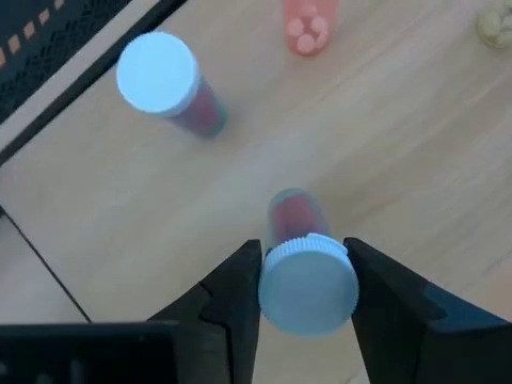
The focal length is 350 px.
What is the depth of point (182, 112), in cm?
11.6
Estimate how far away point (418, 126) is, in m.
0.160
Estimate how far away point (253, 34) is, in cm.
16.4
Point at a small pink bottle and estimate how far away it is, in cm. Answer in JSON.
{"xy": [309, 32], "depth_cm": 16.0}
